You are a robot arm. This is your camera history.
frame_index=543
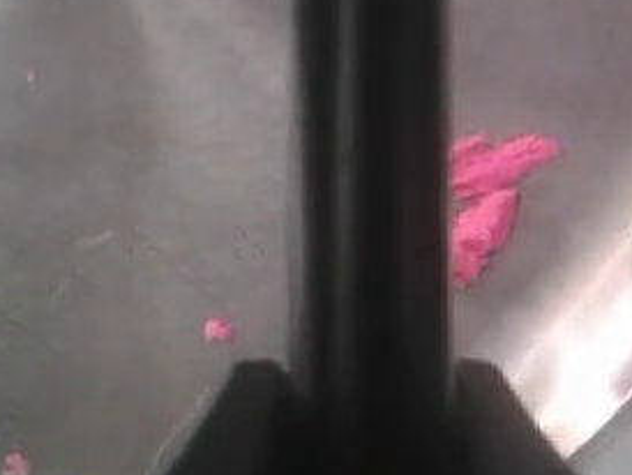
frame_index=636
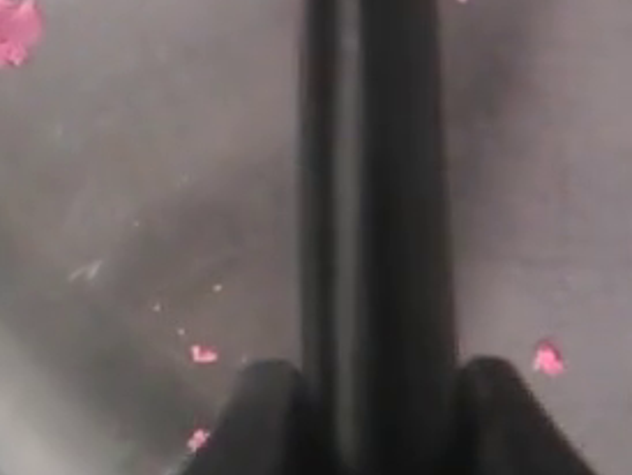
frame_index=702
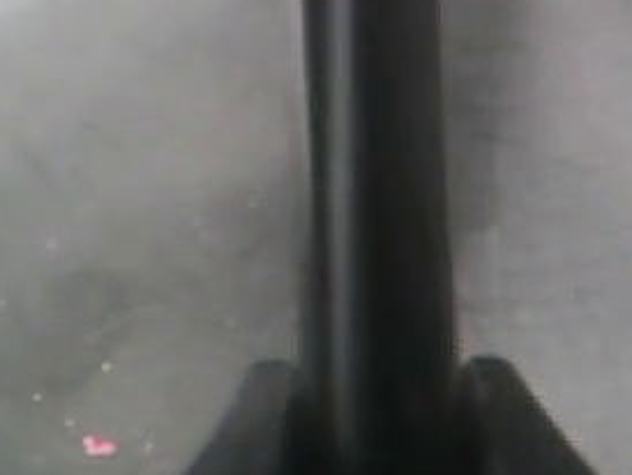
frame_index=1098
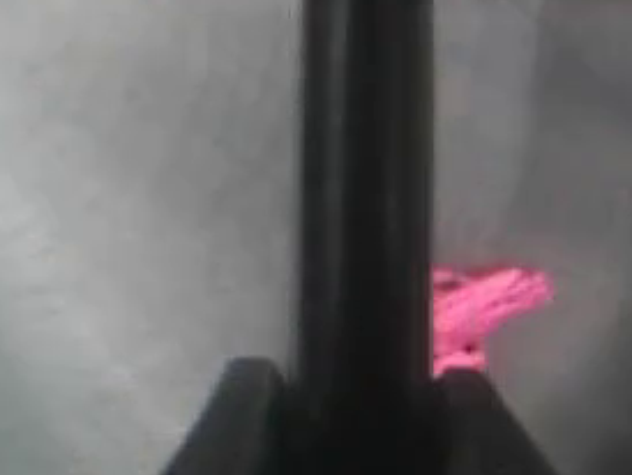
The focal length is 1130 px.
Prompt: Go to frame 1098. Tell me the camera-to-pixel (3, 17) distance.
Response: Roughly 13.0 centimeters from the viewpoint.

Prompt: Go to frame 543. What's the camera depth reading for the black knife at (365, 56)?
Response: The black knife at (365, 56) sits about 10.6 centimeters away.

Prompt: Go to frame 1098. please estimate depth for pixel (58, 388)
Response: Its depth is about 14.4 centimeters.

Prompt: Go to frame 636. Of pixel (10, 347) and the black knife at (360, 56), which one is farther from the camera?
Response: My answer is pixel (10, 347).

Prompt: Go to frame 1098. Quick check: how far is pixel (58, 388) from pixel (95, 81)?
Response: I get 3.9 centimeters.

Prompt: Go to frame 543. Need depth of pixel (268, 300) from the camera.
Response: Approximately 20.8 centimeters.

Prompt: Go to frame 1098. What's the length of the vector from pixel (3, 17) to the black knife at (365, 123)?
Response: ~4.8 centimeters

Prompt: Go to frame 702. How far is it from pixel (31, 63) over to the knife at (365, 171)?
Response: They're about 5.4 centimeters apart.

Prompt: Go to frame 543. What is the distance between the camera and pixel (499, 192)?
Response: That's 20.3 centimeters.

